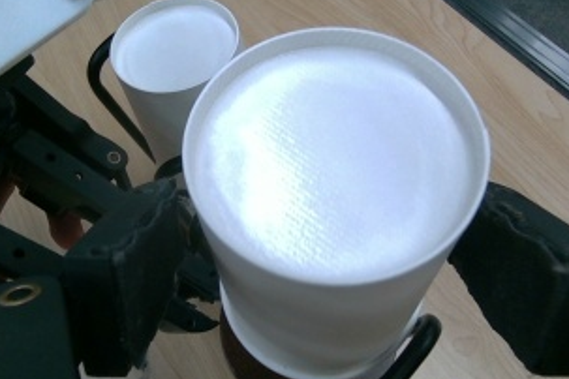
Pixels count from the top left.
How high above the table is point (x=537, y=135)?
0.0 inches.

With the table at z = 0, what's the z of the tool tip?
6.5 inches.

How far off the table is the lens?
10.6 inches.

